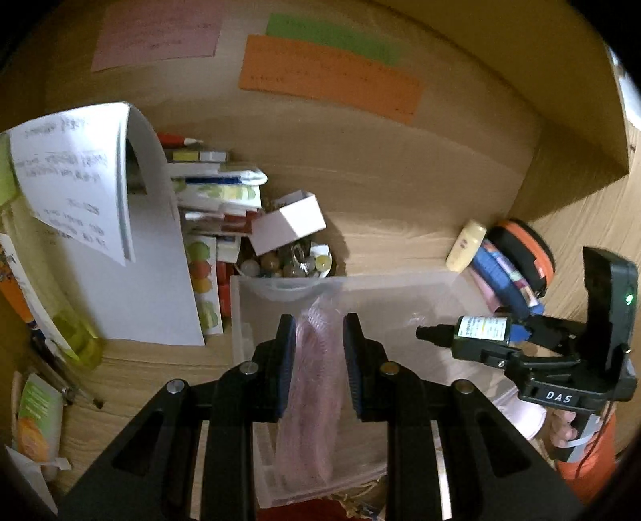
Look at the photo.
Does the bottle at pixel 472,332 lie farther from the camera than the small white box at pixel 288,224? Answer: No
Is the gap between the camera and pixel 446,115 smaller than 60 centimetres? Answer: Yes
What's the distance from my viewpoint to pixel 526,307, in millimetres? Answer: 274 millimetres
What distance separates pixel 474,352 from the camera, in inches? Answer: 6.1 inches
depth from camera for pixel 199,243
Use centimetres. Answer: 16.9 centimetres
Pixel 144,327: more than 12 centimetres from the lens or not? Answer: Yes
